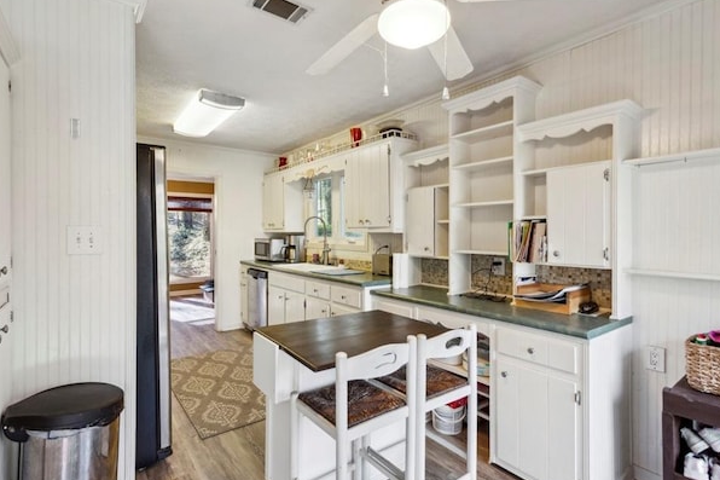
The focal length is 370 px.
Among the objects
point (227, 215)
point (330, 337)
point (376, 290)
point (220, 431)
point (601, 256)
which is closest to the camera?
point (330, 337)

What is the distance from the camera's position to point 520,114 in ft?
8.03

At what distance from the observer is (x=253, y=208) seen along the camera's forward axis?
5.45 meters

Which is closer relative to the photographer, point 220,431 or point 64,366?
point 64,366

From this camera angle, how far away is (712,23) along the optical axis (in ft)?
6.23

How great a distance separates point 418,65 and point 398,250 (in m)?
1.75

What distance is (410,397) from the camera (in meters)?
1.49

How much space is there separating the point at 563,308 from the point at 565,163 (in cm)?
91

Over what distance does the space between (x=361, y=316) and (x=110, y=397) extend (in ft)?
4.11

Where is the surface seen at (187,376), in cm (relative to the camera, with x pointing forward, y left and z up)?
(351, 163, -129)

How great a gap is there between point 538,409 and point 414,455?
0.88m

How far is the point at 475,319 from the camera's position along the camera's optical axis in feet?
7.48

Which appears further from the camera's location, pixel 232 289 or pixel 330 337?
pixel 232 289

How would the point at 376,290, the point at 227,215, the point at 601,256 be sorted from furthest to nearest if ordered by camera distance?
1. the point at 227,215
2. the point at 376,290
3. the point at 601,256

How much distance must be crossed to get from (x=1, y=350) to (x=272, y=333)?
1.06 m

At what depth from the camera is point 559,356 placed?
1906 mm

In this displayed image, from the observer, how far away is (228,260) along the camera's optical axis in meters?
5.22

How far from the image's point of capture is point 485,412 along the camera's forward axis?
2.61m

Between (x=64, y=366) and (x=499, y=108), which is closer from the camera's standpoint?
(x=64, y=366)

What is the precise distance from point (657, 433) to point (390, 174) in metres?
2.43

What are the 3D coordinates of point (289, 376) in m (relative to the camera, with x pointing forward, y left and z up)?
(1.70, 0.32, -0.62)

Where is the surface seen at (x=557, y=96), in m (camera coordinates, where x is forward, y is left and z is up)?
(2.47, -1.28, 0.94)

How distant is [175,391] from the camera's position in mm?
3189
